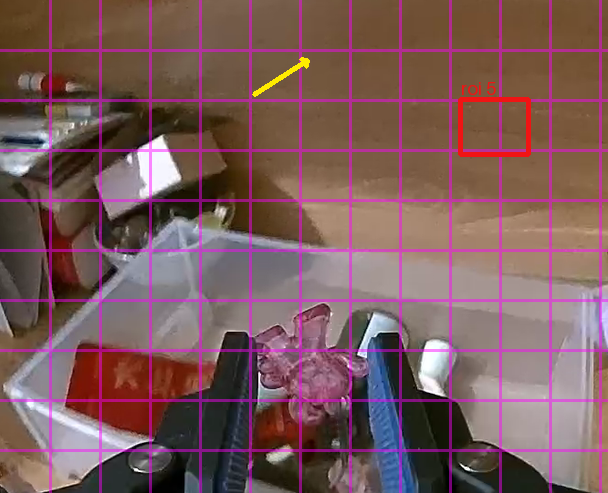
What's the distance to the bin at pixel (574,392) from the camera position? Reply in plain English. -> It's 23.8cm away.
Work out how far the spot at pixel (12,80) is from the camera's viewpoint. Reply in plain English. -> About 47.1cm.
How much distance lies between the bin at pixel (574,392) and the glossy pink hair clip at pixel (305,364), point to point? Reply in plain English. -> It comes to 17.3cm.
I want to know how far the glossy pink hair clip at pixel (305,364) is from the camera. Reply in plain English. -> Around 12.8cm.
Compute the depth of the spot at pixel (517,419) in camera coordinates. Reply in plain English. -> 29.8cm from the camera.
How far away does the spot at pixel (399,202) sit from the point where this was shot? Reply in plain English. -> Roughly 40.9cm from the viewpoint.
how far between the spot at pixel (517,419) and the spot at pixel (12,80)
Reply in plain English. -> Estimated: 50.5cm.
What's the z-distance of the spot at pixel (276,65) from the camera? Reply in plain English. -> 38.4cm from the camera.
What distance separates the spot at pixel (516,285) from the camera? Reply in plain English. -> Close to 28.9cm.
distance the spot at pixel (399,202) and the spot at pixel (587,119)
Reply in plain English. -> It's about 14.9cm.
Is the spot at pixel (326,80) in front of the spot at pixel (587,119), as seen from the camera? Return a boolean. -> false
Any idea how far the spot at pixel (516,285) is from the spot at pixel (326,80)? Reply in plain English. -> Around 19.1cm.
